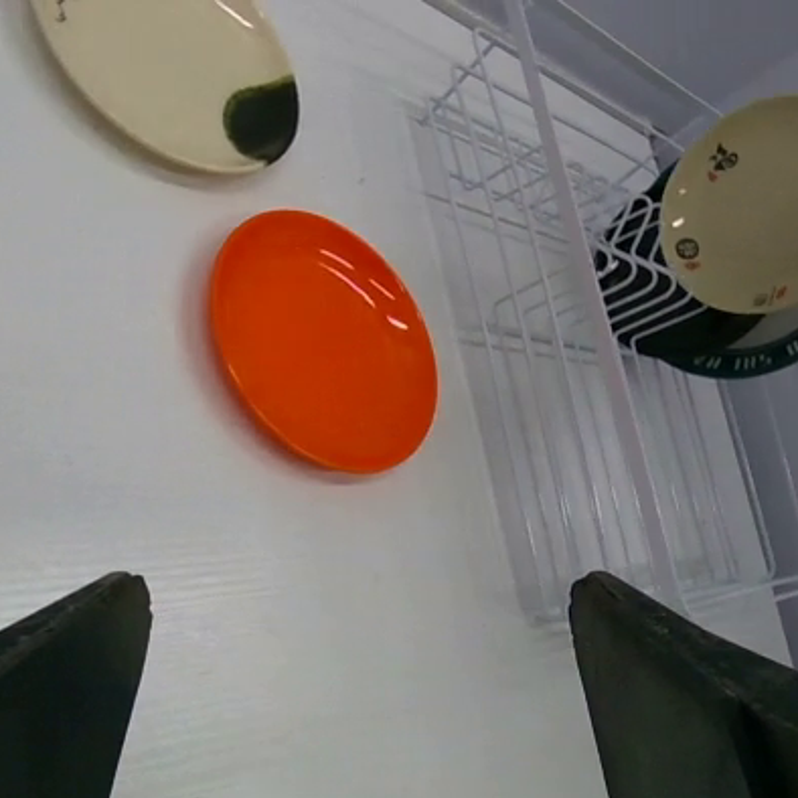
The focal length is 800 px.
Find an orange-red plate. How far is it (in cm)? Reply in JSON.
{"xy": [314, 323], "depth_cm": 43.2}
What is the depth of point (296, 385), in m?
0.411
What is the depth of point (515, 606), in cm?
48.6
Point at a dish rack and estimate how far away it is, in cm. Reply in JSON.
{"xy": [671, 481], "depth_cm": 66.9}
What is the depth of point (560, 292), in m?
0.627
